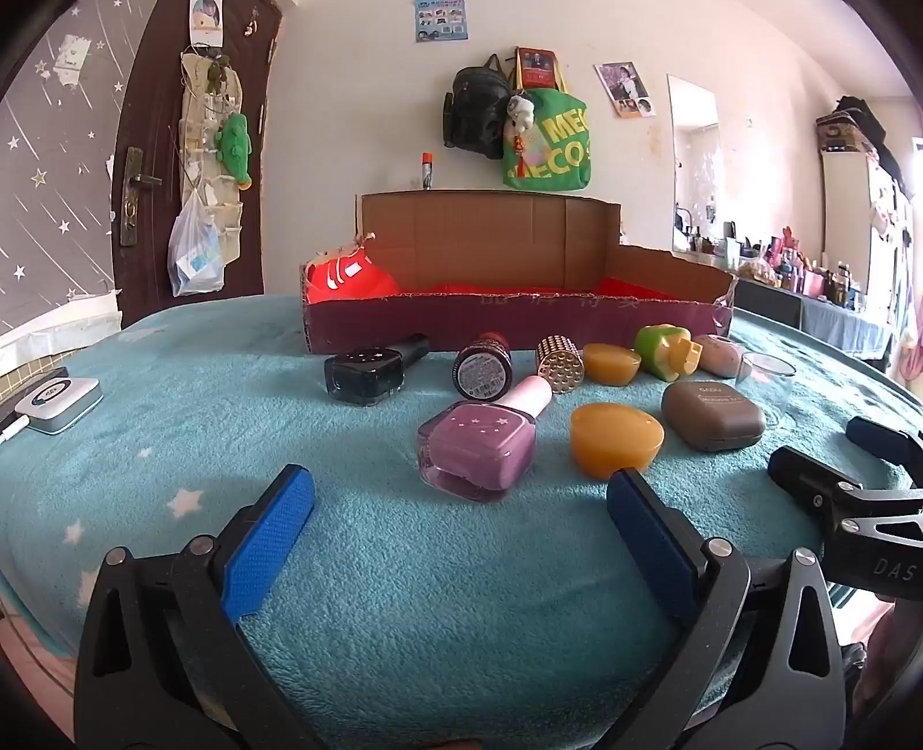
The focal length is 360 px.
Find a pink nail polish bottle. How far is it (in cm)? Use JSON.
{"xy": [476, 449], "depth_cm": 10.9}
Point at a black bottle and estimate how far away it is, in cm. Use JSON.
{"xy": [363, 376], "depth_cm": 16.5}
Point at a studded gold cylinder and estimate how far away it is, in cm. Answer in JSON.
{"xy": [559, 363], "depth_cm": 18.1}
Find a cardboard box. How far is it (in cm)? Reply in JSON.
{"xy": [479, 238], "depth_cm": 45.8}
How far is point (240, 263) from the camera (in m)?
1.106
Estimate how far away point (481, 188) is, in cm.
120.1
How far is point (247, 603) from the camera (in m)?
0.058
